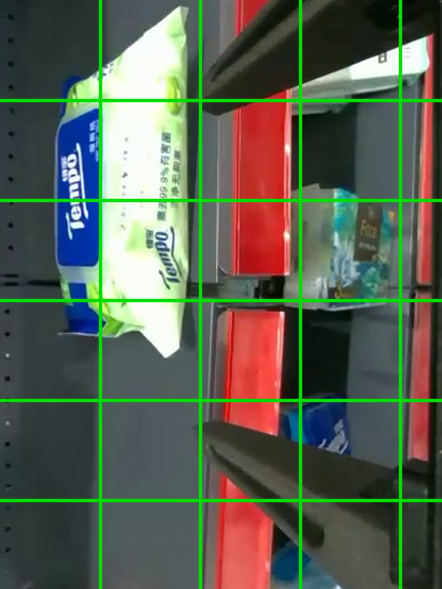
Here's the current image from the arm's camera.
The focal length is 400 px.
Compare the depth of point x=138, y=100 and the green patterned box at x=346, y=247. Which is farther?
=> the green patterned box at x=346, y=247
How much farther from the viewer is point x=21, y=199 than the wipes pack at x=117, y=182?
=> 7.8 inches
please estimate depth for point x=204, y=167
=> 10.2 inches
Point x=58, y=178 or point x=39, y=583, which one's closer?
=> point x=58, y=178
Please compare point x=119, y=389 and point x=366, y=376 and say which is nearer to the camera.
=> point x=119, y=389
